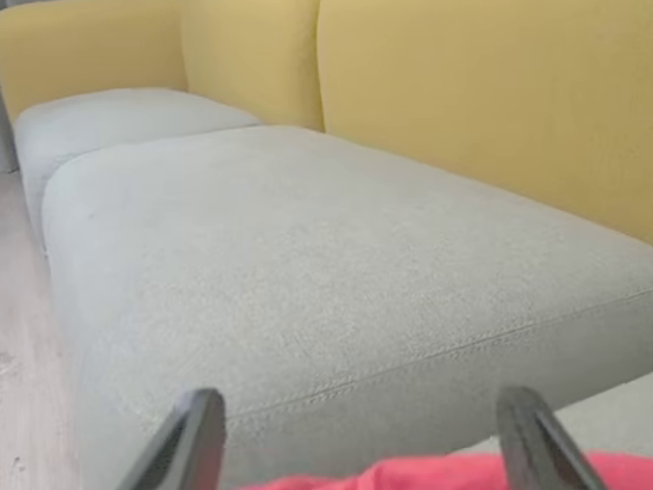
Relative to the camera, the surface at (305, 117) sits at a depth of 1619 millimeters.
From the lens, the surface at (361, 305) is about 562 millimeters away.
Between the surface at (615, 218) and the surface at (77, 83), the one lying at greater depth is the surface at (77, 83).
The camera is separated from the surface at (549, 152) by 876 millimeters.
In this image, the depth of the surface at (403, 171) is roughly 975 millimeters.
